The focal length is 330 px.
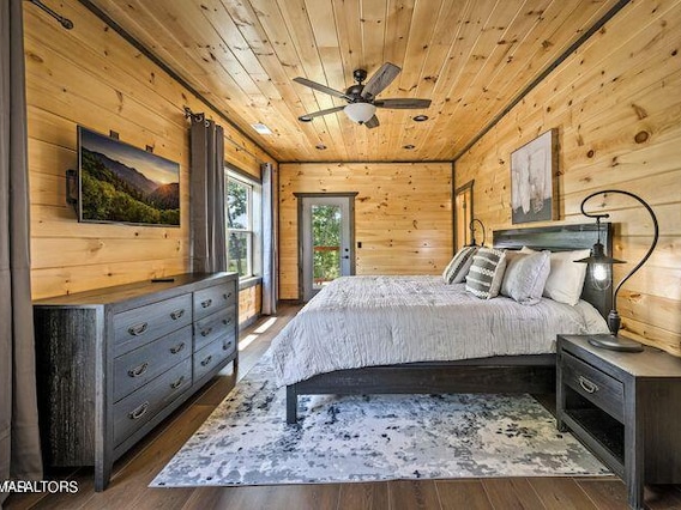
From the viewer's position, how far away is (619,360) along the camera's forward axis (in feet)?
5.16

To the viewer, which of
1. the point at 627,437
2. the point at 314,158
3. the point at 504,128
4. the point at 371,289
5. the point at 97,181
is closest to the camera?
the point at 627,437

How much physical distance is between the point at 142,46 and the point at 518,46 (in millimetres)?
2876

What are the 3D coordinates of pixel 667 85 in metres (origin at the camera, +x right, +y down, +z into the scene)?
(1.78, -0.92, 1.72)

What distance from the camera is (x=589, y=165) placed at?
93.7 inches

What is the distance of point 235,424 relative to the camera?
7.32 feet

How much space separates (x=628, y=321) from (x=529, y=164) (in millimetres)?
1775

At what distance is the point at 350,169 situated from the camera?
6.16 meters

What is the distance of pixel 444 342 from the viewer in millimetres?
2145

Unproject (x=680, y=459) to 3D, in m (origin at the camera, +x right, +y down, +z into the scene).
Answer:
(1.54, 0.93, 1.43)

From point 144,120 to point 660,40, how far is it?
3.45m

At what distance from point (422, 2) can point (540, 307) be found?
211 cm

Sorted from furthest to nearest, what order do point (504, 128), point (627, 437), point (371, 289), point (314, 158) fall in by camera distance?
point (314, 158) → point (504, 128) → point (371, 289) → point (627, 437)

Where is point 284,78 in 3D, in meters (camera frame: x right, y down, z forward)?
(-0.50, -1.61, 3.03)

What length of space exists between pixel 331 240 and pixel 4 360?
199 inches

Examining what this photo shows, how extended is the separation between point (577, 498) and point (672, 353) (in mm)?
925

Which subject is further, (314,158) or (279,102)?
(314,158)

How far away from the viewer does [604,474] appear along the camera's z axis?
1.66 metres

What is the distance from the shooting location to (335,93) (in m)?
2.61

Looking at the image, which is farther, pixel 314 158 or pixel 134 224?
pixel 314 158

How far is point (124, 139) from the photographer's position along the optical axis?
248 cm

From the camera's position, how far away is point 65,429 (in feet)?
5.50
